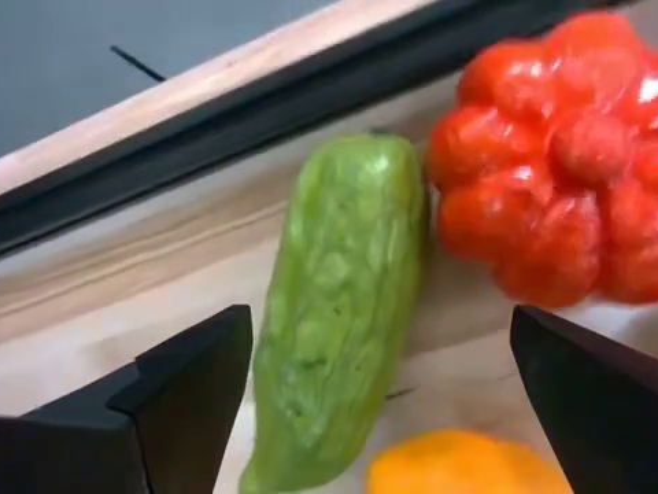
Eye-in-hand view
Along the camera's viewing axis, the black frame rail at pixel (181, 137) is 17 cm out.
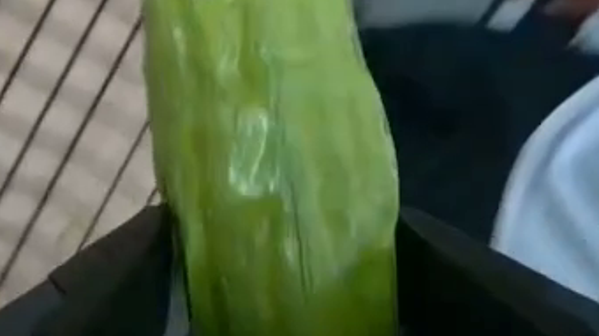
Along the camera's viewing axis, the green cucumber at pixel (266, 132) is 8 cm out.
